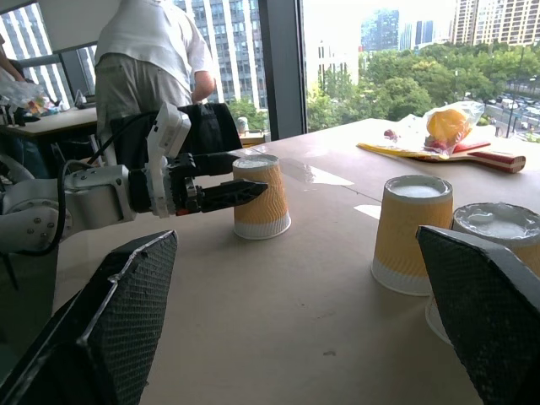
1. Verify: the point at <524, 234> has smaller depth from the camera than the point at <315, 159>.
yes
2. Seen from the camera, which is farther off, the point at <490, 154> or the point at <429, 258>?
point at <490, 154>
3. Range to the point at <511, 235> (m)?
0.206
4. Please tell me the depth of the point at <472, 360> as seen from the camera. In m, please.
0.075
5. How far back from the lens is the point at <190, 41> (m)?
1.311
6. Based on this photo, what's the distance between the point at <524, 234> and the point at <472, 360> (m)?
0.173
